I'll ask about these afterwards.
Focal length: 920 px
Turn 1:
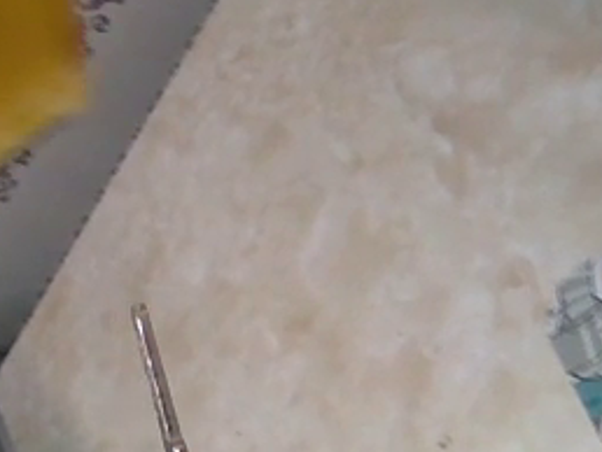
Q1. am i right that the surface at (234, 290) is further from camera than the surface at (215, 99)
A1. no

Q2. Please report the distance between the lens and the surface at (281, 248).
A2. 0.48 meters

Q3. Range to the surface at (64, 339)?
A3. 0.61 meters

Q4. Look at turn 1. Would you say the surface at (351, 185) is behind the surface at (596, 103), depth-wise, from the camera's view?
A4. yes

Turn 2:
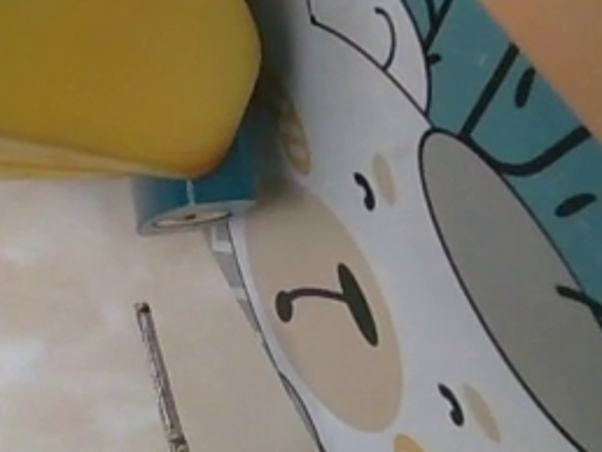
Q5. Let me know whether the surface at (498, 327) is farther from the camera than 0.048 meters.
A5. yes

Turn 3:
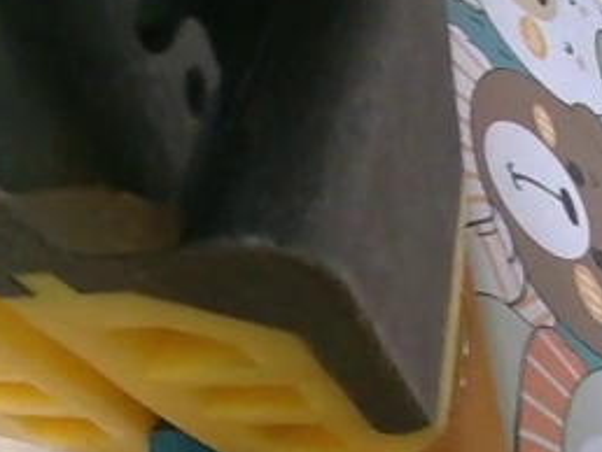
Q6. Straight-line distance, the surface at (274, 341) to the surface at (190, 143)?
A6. 0.02 meters

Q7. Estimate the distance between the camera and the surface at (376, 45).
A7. 0.07 meters

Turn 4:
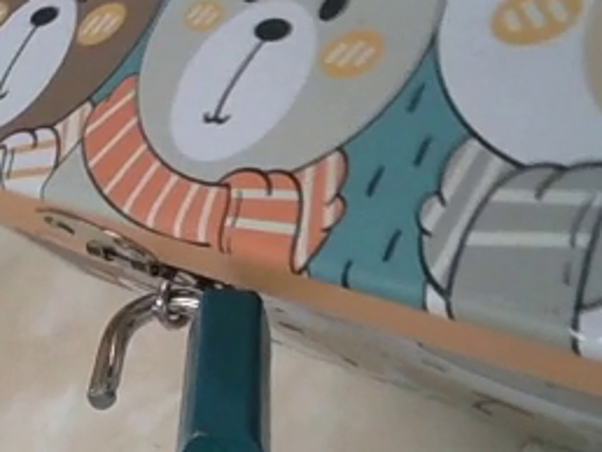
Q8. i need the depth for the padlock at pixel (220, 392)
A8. 0.10 meters

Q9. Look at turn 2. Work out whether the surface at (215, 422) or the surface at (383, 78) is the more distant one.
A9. the surface at (215, 422)

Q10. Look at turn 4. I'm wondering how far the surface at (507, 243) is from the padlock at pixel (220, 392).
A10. 0.04 meters

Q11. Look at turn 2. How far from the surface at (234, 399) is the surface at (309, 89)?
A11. 0.09 meters

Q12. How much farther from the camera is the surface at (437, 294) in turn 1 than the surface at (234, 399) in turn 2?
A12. 0.21 meters

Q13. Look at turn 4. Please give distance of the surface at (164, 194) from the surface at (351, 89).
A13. 0.03 meters

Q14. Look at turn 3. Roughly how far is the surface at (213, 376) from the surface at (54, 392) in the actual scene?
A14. 0.02 meters

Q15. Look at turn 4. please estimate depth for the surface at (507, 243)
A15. 0.09 meters

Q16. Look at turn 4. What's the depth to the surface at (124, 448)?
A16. 0.19 meters

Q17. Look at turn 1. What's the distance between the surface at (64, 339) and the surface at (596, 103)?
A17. 0.39 meters

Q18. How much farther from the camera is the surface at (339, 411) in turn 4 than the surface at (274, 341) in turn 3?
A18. 0.11 meters

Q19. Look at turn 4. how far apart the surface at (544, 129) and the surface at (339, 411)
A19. 0.09 meters

